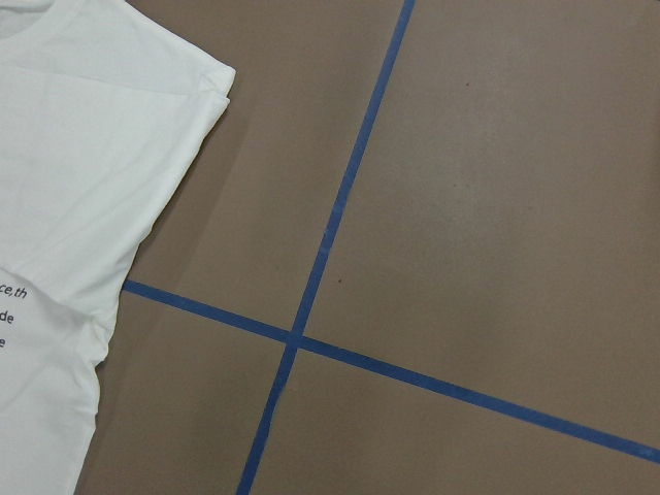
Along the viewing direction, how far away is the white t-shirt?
446 mm
